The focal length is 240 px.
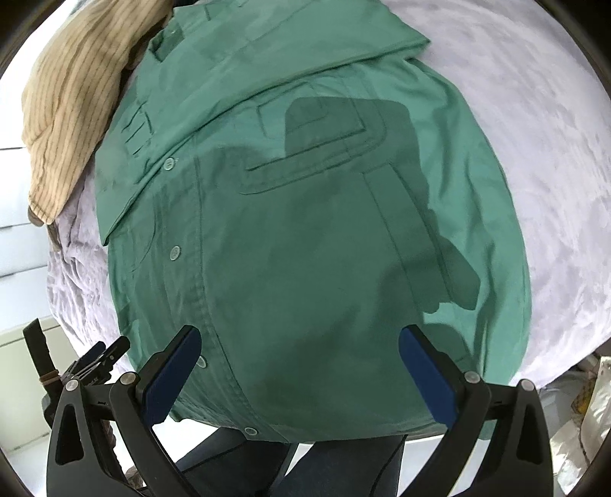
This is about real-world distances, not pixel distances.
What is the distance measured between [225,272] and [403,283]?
13.1cm

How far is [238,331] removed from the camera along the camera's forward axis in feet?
0.57

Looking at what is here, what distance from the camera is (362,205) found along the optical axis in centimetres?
14.1

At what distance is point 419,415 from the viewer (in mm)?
124

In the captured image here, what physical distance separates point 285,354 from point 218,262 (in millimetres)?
90

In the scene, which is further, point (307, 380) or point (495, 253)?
point (307, 380)

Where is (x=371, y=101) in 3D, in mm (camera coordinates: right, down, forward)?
(49, -116, 137)

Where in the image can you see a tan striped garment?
(72, 99)

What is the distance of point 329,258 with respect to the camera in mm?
149

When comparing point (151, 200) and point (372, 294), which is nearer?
point (372, 294)

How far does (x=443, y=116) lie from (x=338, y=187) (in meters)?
0.09

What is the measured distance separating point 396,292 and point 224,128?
7.82 inches

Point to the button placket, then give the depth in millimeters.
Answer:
(174,252), 208 millimeters

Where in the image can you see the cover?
(534, 152)

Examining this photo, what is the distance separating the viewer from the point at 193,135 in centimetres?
19.8

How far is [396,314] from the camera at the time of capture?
0.435 ft

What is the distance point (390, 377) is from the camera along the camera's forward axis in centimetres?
13.3

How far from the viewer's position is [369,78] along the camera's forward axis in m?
0.13

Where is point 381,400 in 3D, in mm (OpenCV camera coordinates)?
(53, 93, 134)

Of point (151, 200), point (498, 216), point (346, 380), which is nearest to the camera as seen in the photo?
point (498, 216)
